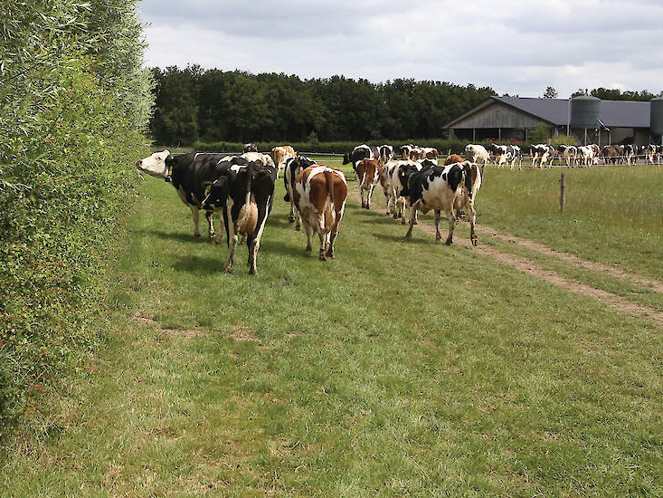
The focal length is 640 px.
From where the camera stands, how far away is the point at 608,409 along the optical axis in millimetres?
7427

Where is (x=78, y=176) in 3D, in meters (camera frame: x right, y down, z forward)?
(-2.67, -0.77, 6.62)

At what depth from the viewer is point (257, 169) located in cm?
1192

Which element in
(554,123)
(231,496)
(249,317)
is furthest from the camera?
(554,123)

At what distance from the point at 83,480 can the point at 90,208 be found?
3652mm

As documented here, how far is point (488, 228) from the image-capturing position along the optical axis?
73.1ft

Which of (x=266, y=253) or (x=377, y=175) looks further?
(x=377, y=175)

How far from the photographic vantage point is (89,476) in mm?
5129

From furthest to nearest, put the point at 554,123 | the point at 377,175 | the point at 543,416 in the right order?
1. the point at 554,123
2. the point at 377,175
3. the point at 543,416

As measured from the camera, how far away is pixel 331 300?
11262 mm

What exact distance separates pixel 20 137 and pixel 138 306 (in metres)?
5.21

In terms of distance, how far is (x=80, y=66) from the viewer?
7486 millimetres

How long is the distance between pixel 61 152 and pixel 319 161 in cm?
4475

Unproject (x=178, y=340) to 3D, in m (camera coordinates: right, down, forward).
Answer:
(-2.09, 1.25, 8.66)

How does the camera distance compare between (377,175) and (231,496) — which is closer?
(231,496)

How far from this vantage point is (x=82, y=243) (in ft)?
22.7

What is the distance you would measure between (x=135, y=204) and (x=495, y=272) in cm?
1093

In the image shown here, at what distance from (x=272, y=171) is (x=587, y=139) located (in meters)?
62.9

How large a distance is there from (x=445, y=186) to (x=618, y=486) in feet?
41.3

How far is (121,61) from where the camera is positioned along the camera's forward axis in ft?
93.6

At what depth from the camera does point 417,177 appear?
1870 centimetres

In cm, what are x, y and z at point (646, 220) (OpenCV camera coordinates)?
(1001, -91, 2111)

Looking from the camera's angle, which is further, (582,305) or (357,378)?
(582,305)
